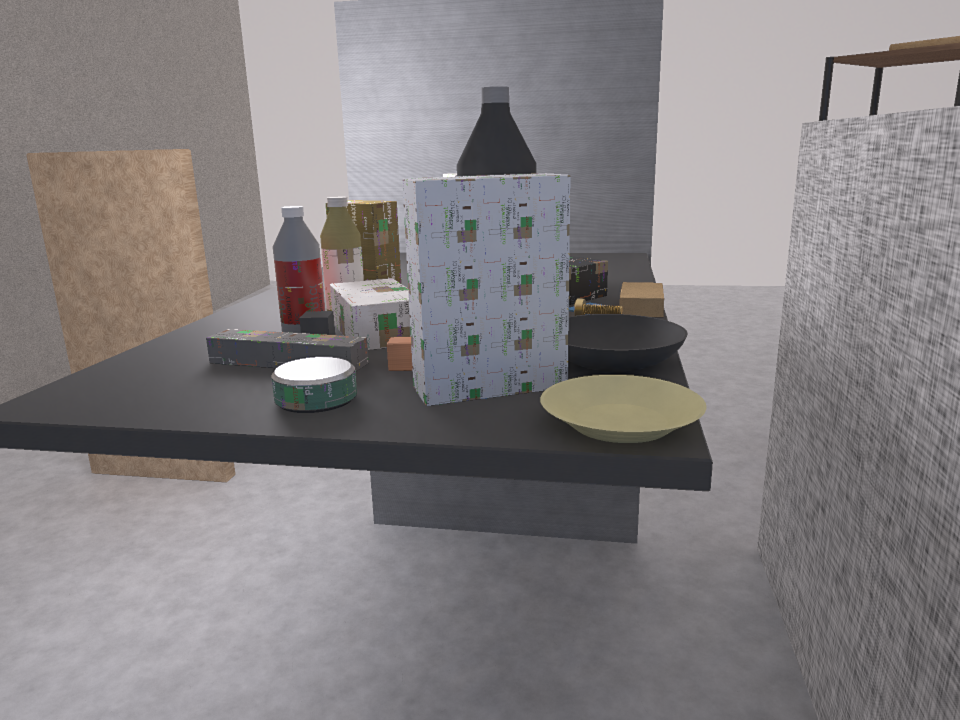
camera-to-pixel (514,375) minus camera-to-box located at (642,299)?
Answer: -31.3 cm
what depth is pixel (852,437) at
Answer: 116.6 cm
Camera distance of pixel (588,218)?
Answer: 165.8 cm
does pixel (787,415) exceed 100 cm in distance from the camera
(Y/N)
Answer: Y
